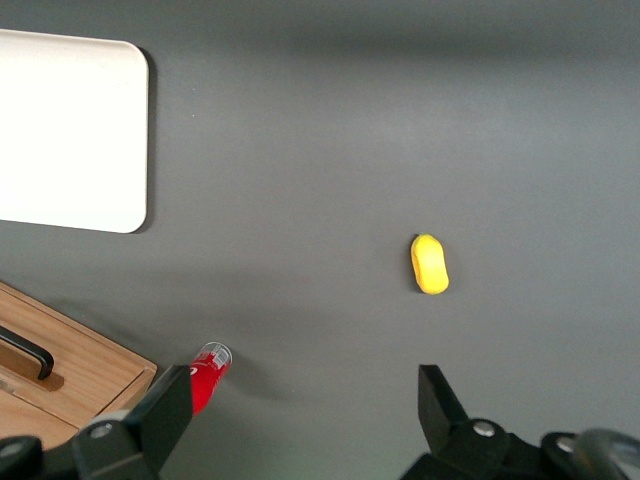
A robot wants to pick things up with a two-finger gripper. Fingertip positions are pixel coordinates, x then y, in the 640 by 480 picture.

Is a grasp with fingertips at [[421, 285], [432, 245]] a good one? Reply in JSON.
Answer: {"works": false, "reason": "too_narrow"}

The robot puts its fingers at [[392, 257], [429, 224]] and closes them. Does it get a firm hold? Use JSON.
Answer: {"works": false, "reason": "slips"}

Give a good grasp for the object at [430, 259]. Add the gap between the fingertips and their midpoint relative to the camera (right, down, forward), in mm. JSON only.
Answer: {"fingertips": [[405, 266], [447, 259]], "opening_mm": 60, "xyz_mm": [145, 32, 546]}

